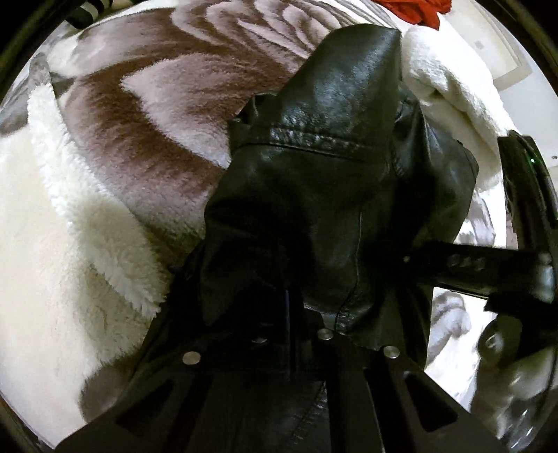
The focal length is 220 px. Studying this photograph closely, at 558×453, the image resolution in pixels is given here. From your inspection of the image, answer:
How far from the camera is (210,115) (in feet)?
0.316

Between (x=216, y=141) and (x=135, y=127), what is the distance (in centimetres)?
4.8

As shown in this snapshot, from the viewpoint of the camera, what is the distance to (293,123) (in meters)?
0.073

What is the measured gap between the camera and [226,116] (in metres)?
0.100

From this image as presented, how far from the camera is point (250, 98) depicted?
105 millimetres

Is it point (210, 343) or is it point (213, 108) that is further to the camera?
point (213, 108)

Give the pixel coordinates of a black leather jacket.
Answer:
(324, 194)

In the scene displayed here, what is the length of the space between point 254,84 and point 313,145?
0.237 feet

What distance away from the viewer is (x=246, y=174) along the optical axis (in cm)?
8.1

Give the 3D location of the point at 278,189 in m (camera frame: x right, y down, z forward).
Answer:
(0.000, -0.020, 0.085)

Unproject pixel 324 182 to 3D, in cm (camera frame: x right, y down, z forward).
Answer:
(1.9, -2.3, 8.5)

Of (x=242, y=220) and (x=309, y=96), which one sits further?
(x=242, y=220)

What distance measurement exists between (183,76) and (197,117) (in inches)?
1.41

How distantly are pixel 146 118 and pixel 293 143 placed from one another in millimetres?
82

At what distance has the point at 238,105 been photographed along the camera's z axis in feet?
0.337

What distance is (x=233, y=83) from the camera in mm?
101

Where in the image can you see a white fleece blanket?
[52,261]

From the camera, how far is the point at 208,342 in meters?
0.069

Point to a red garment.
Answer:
(414,8)

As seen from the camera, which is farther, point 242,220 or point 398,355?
point 242,220
